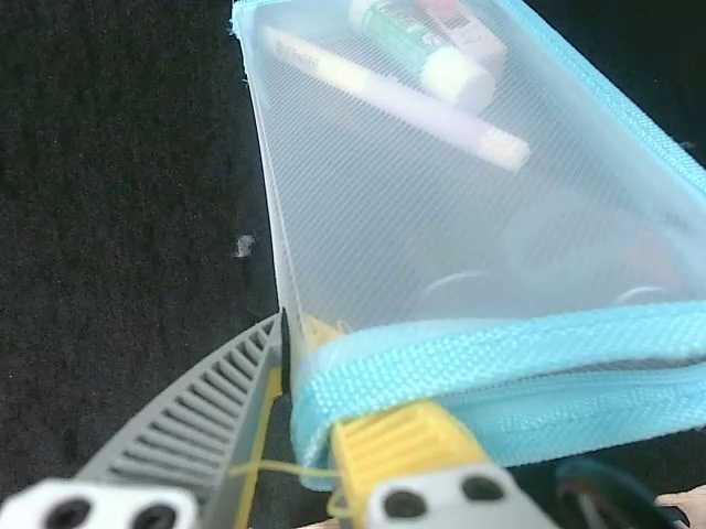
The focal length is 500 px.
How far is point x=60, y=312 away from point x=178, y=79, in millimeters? ~149 millimeters
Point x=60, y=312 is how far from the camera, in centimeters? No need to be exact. ~29 centimeters
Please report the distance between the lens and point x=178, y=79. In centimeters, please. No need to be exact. ~28 centimeters
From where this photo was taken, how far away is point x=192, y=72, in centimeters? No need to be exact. ~28 centimeters
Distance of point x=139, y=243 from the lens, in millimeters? ~282 millimeters
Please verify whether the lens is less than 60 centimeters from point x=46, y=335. yes
